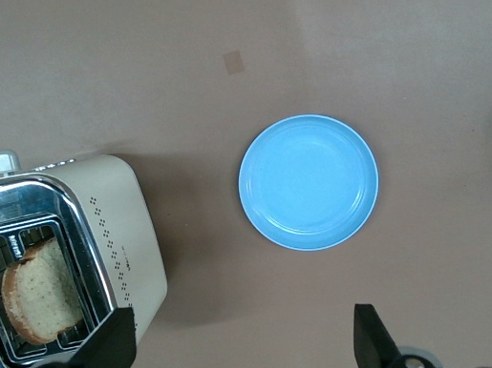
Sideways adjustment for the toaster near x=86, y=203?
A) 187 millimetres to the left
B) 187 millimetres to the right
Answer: A
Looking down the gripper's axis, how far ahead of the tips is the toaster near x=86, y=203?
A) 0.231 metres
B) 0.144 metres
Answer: A
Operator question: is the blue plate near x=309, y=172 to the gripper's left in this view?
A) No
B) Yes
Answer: A
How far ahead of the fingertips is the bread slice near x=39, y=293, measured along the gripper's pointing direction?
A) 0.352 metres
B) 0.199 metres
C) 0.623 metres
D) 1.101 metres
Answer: B
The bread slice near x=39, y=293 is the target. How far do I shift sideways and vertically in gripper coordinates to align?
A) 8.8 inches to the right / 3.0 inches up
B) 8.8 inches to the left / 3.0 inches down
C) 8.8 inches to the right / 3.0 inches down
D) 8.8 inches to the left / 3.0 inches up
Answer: B
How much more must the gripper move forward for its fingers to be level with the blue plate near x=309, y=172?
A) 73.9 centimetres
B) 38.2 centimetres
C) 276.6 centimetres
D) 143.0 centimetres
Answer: B
